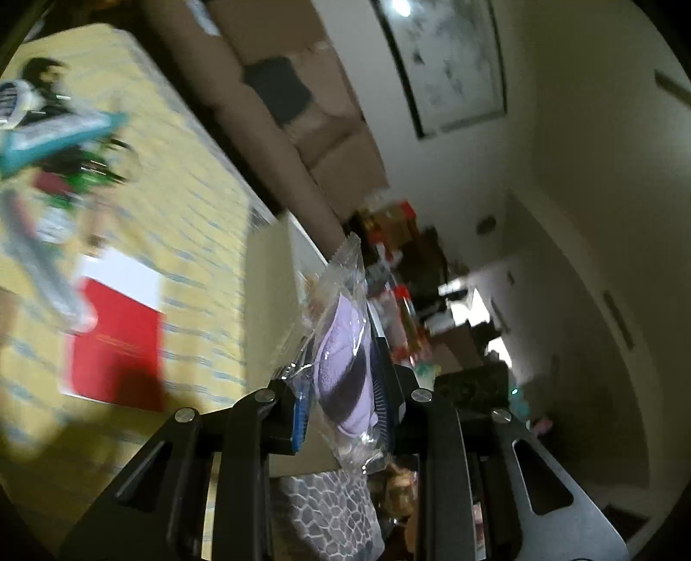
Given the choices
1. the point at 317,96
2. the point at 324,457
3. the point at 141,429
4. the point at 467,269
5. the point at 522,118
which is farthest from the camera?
the point at 467,269

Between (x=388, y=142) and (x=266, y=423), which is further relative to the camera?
(x=388, y=142)

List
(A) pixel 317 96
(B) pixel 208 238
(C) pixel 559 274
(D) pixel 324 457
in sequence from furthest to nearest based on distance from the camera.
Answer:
(C) pixel 559 274 → (A) pixel 317 96 → (B) pixel 208 238 → (D) pixel 324 457

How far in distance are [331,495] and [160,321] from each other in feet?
1.184

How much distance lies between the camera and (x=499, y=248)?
137.28 inches

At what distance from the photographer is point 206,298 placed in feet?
0.908

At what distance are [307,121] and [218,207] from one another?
1.161 metres

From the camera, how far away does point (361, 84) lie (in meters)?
1.436

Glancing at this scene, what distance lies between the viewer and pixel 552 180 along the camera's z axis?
2.090 metres

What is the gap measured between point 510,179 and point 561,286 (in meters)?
1.357

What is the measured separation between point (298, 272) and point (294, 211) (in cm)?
90.1

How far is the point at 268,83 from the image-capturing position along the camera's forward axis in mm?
1000

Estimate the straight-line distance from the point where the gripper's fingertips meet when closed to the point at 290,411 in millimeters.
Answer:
58

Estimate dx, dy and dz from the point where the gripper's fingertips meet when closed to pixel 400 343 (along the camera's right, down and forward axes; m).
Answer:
(0.156, 0.145, 0.581)

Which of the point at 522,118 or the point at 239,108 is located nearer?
the point at 239,108

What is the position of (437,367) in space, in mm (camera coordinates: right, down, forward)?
(678, 647, 1788)

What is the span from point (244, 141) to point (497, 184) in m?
2.695

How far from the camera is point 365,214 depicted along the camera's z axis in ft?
7.386

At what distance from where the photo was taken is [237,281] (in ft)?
1.219

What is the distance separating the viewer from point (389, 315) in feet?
2.607

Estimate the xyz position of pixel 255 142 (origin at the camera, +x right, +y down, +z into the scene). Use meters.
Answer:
(-0.340, -0.518, 0.883)

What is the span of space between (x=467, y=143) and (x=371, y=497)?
2.532 meters

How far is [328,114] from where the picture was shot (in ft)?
4.360

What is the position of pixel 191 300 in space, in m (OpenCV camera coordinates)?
(-0.163, 0.023, 0.251)

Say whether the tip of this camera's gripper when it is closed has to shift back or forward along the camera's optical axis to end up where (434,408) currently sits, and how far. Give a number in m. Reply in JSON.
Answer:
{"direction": "back", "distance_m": 0.063}

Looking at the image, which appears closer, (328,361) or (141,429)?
(328,361)

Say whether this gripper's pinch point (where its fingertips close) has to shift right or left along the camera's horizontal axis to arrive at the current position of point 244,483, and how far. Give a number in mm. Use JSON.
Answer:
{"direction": "left", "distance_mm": 22}
